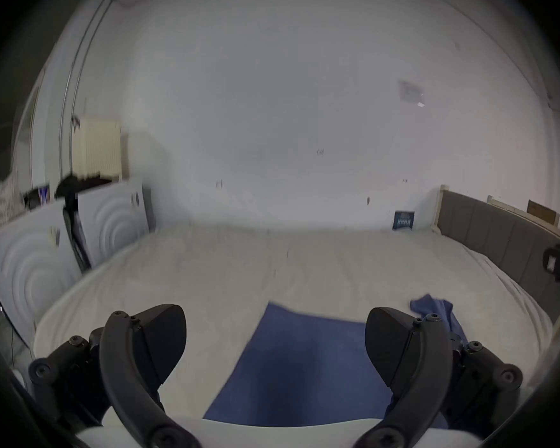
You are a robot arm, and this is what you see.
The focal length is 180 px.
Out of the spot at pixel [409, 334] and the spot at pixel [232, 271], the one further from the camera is the spot at pixel [232, 271].
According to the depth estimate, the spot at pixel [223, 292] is 0.526 m from the camera.
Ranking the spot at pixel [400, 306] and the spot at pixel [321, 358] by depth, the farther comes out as the spot at pixel [400, 306].
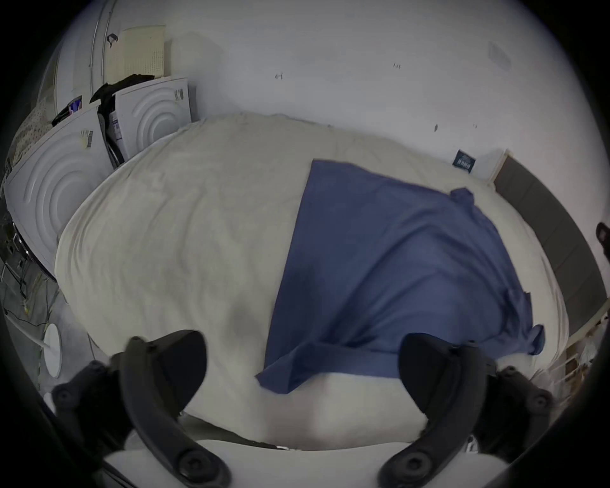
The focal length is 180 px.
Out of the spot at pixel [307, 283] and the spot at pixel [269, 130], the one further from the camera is the spot at pixel [269, 130].
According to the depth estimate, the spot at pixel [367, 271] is 0.236 m from the camera.
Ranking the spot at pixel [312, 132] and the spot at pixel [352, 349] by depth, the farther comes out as the spot at pixel [312, 132].
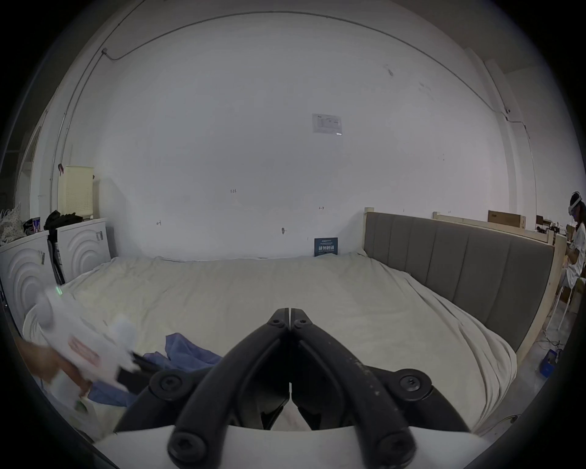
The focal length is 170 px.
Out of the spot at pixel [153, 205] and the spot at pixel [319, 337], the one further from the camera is the spot at pixel [153, 205].
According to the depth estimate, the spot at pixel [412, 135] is 1.160 m from the camera.
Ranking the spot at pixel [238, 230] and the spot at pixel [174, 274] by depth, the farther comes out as the spot at pixel [238, 230].
